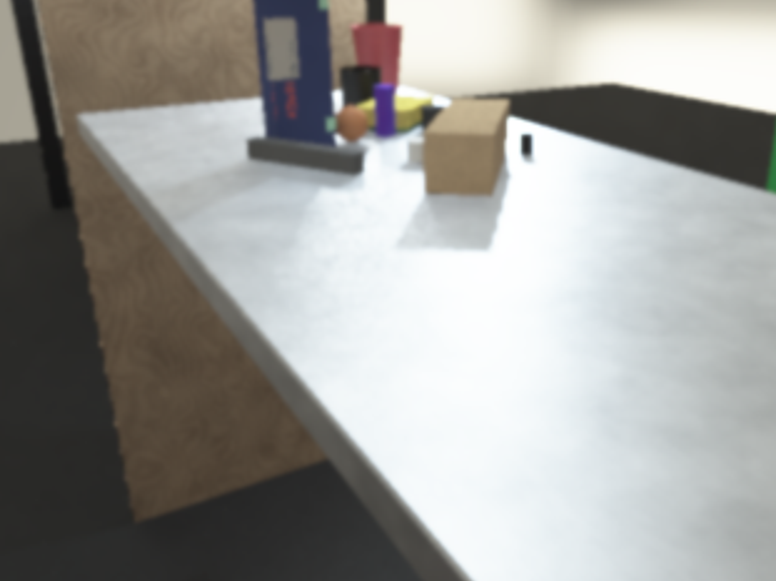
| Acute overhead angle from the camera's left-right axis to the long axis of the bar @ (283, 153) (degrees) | 34° |
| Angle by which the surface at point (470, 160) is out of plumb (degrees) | 0° |
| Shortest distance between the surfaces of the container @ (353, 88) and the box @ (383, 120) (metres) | 0.132m |
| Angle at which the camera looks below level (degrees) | 23° |
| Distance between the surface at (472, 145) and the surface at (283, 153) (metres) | 0.239m |
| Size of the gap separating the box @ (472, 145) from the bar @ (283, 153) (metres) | 0.075m |
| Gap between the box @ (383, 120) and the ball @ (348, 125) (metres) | 0.016m |
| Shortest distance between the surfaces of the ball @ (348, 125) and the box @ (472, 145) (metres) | 0.108m |
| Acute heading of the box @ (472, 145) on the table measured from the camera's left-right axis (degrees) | 77° |
